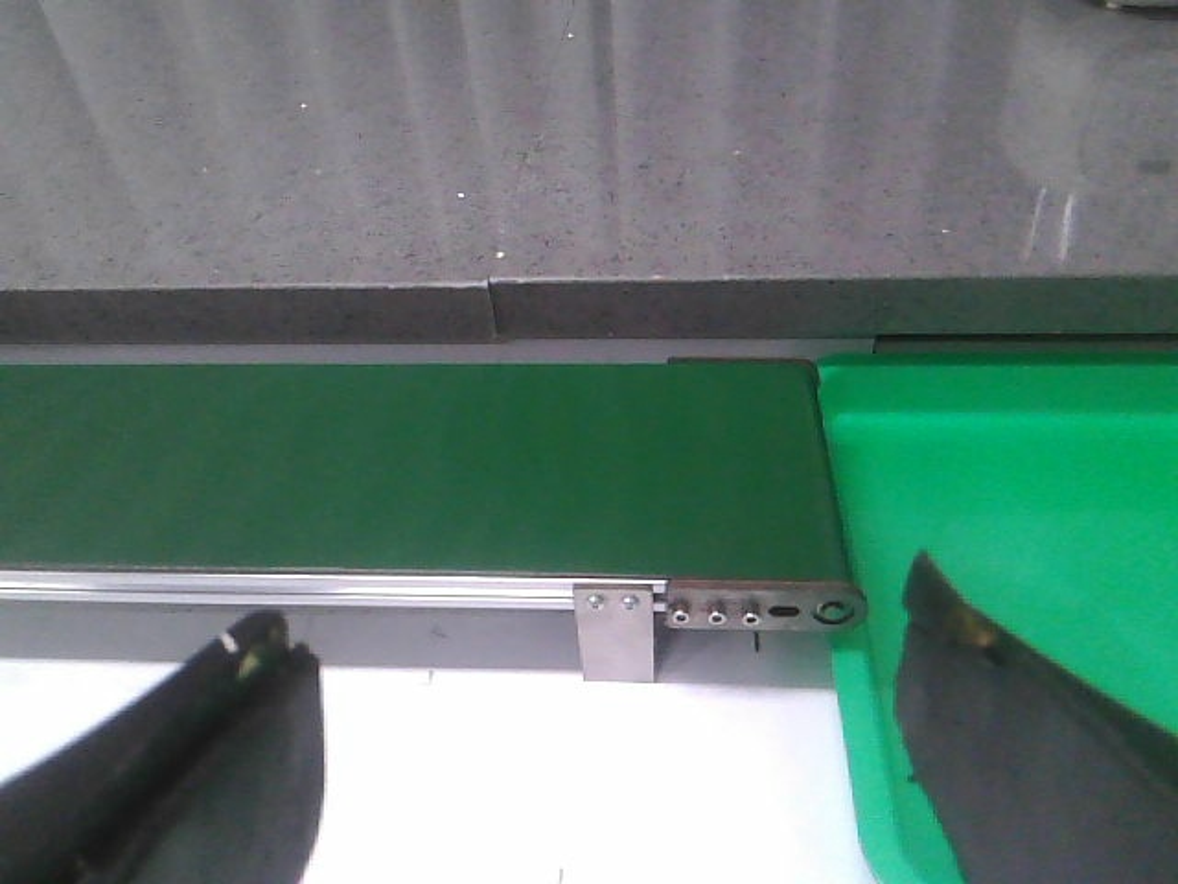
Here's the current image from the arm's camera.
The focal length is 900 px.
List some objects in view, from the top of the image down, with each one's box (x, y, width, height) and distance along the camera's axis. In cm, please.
green plastic tray: [819, 355, 359, 529], 49.2 cm
dark green metal panel: [0, 363, 845, 217], 42.4 cm

